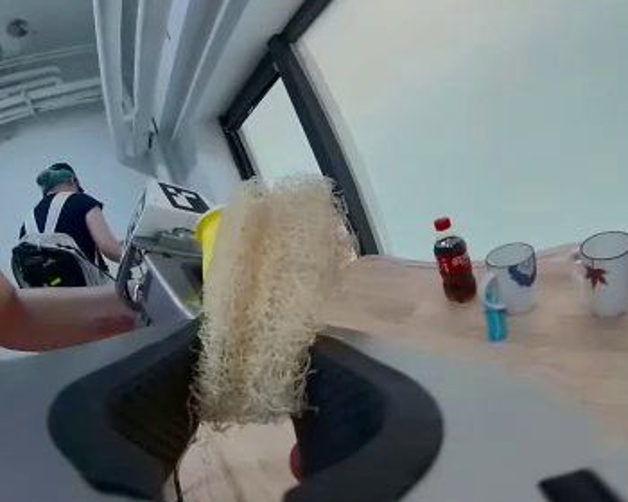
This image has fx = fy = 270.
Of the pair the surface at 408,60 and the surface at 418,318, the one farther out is the surface at 408,60.
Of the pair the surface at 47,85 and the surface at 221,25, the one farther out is the surface at 47,85.
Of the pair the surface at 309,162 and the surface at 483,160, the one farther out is the surface at 309,162.
